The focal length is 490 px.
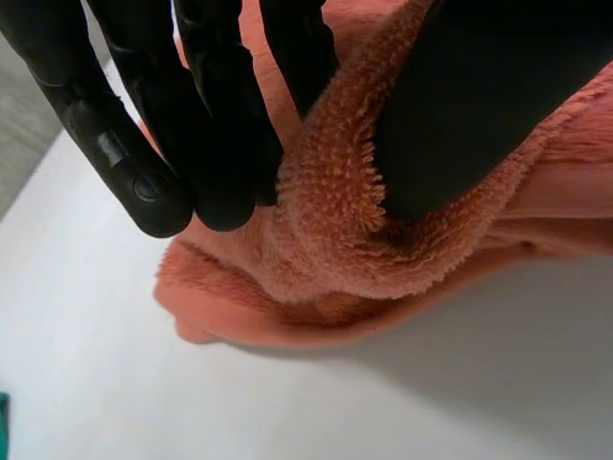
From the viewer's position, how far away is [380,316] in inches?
7.31

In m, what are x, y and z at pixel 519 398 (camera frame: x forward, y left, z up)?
(0.150, -0.065, -0.052)

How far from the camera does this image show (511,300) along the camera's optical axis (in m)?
0.167

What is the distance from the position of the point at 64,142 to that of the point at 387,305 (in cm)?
51.9

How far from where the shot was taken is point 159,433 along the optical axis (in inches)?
8.94

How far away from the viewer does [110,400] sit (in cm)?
26.2

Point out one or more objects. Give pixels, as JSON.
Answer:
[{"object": "orange towel", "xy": [376, 244]}]

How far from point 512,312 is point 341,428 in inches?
2.87

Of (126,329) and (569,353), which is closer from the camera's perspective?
(569,353)

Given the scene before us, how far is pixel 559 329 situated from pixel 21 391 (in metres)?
0.337

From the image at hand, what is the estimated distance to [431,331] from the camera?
0.176 meters

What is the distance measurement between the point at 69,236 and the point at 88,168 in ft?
0.288

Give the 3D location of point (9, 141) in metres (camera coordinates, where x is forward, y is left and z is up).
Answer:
(0.569, 0.363, 0.109)

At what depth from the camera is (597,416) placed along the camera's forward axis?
0.138m

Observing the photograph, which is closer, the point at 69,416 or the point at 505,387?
the point at 505,387

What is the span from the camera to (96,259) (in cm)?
35.4

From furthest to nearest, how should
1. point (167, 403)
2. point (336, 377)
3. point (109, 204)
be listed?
point (109, 204) > point (167, 403) > point (336, 377)

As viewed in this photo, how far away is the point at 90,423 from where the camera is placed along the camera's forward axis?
0.860 feet
